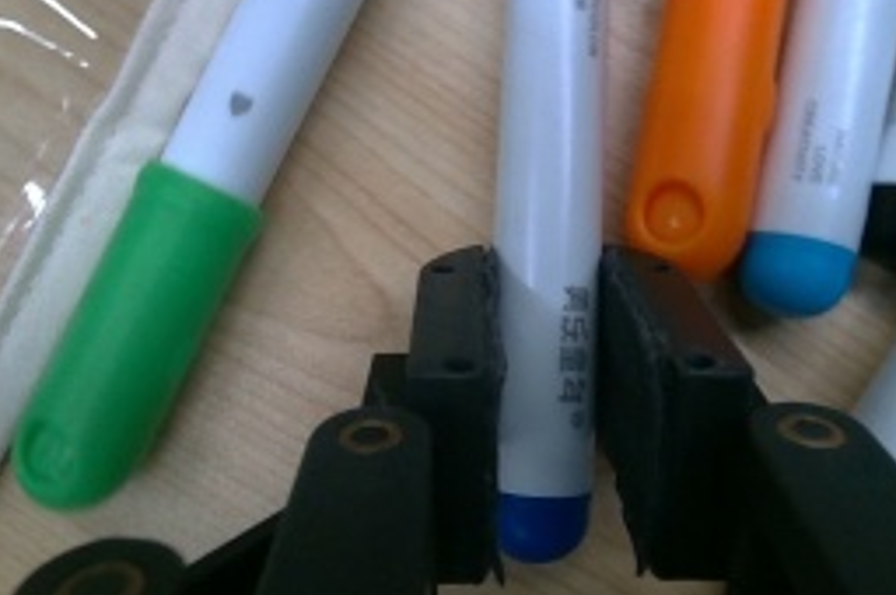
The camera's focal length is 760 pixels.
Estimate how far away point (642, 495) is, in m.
0.074
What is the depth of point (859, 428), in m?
0.066
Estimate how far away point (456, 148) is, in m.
0.115
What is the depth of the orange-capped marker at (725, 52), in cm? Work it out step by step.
Physical size ≈ 1.7 cm
Opposite edges: (654, 39), (778, 63)
Apparent size = sqrt((778 - 654)^2 + (63 - 39)^2) = 126 px
Depth = focal length * physical size / apparent size = 760 * 1.7 / 126 = 10.3 cm
